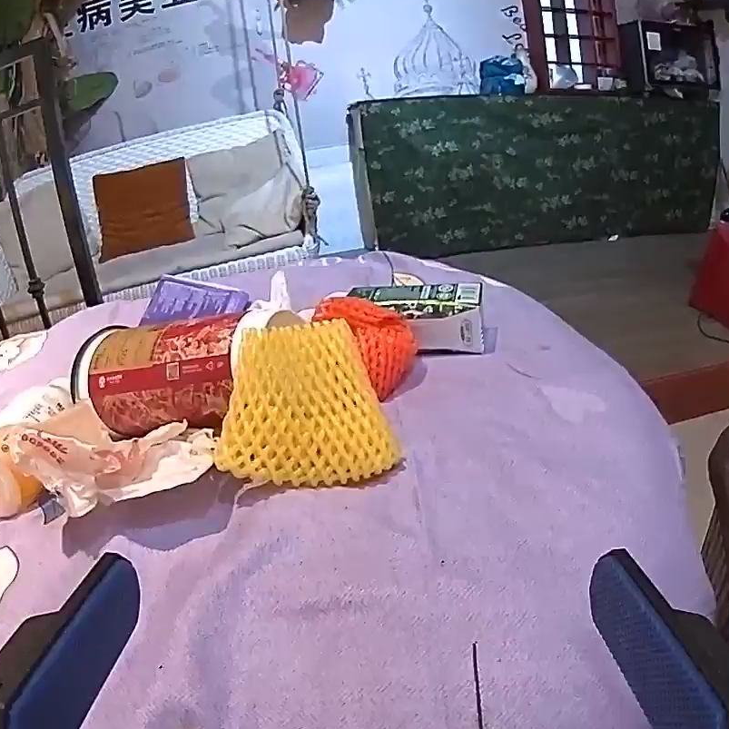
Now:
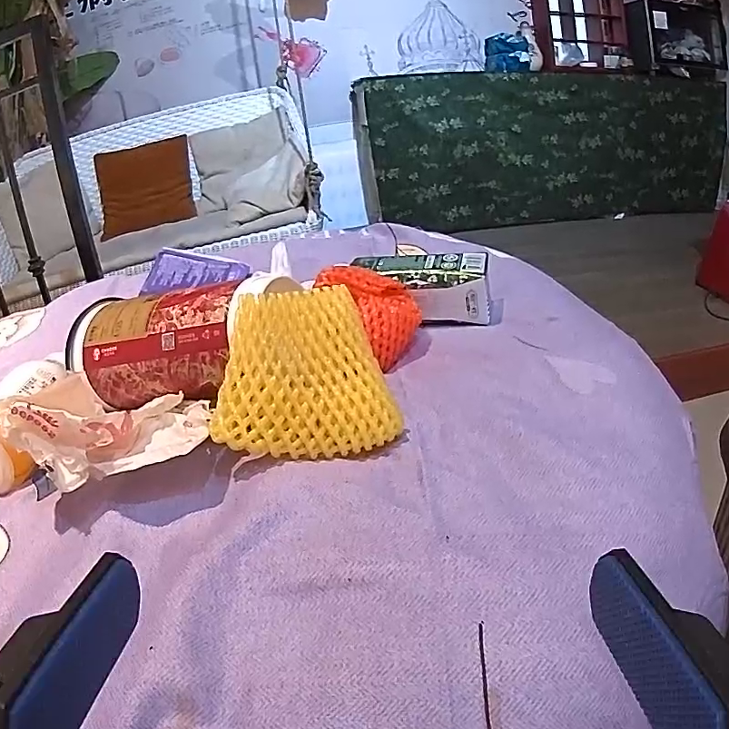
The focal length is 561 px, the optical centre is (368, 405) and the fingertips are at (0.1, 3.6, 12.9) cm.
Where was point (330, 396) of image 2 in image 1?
[330, 427]
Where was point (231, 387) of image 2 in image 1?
[234, 417]
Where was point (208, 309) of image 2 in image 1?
[212, 340]
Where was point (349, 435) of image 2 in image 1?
[349, 463]
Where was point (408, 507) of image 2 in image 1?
[404, 533]
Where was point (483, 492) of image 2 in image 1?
[477, 518]
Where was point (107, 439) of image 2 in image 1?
[115, 466]
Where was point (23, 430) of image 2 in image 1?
[32, 456]
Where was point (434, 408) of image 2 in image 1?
[430, 436]
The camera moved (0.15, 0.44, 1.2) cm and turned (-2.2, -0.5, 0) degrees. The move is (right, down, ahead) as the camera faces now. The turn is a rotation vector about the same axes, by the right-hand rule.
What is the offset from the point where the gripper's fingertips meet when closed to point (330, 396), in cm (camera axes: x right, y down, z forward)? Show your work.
In image 1: (330, 427)
Lens distortion: small
Without the rotation = (330, 427) rotated by (2.2, 0.5, 0) degrees = (335, 405)
Shift in y = 405 - 396 = 9 px, too small to triangulate
Depth by eye ≈ 29.1 cm
Right of the camera = (x - centre x) · depth / focal length = (330 - 368) · 29.1 / 561 = -2.0 cm
Down from the camera = (y - centre y) · depth / focal length = (396 - 405) · 29.1 / 561 = -0.5 cm
Offset = (right, down, depth) - fingertips = (-2.0, -0.5, 29.1) - (0.1, 3.6, 12.9) = (-2.1, -4.1, 16.2) cm
Would the fingertips close on that exact spot? no
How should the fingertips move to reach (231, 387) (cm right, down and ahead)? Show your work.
In image 1: (234, 417)
Lens distortion: small
Without the rotation = (234, 417) rotated by (2.2, 0.5, 0) degrees = (239, 395)
Shift in x = 239 - 231 = 8 px, too small to triangulate
Depth by eye ≈ 28.9 cm
Right of the camera ≈ -7.3 cm
Down from the camera ≈ -1.0 cm
Offset = (right, down, depth) - fingertips = (-7.3, -1.0, 28.9) - (0.1, 3.6, 12.9) = (-7.4, -4.6, 16.0) cm
Would the fingertips close on that exact spot? no
